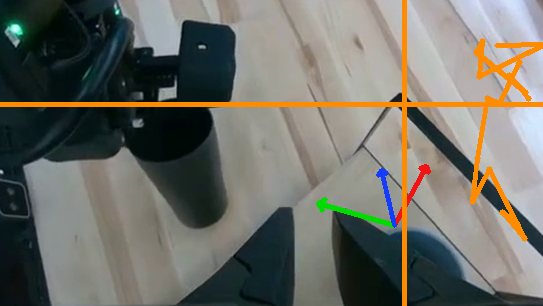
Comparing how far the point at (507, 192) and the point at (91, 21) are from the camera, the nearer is the point at (91, 21).
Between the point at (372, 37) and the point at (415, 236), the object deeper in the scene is the point at (372, 37).
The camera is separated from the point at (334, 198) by 39.6 cm.
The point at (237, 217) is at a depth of 44.0 cm.
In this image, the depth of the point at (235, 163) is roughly 45.8 cm.
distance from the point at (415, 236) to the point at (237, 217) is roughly 21.0 cm
